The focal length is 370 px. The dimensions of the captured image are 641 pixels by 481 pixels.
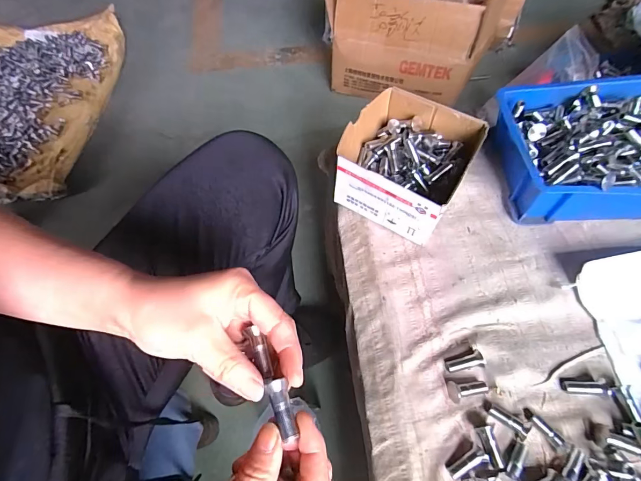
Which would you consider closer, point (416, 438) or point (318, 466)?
point (318, 466)

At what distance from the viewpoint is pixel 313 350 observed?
0.66 meters

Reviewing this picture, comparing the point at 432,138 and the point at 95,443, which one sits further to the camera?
the point at 432,138

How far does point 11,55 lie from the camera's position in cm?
117.5

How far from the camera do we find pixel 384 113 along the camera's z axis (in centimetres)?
48.0

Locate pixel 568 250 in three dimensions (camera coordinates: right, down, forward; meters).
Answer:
(0.296, 0.012, 0.437)

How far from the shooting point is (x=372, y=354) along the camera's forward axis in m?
0.39

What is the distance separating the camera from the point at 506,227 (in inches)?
17.96

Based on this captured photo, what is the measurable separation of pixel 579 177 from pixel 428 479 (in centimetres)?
34.6

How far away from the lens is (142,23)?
51.04 inches

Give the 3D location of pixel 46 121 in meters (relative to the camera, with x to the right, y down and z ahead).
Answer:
(-0.760, -0.330, 1.017)

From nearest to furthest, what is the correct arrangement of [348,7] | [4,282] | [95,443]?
[4,282] < [95,443] < [348,7]

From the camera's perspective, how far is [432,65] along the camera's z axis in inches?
36.19

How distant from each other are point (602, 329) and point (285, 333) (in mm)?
359

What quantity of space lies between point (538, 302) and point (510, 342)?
60mm

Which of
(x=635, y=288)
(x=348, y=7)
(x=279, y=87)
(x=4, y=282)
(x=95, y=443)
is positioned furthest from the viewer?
(x=279, y=87)

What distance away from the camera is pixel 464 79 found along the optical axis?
0.94 metres

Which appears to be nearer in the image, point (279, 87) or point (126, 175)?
point (126, 175)

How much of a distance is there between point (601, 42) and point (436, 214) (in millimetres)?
1325

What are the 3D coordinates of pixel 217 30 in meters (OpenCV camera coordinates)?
(-0.353, -0.721, 1.259)

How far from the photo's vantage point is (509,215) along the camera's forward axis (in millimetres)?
474

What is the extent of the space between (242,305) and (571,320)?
0.37m

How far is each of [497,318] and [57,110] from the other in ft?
4.05
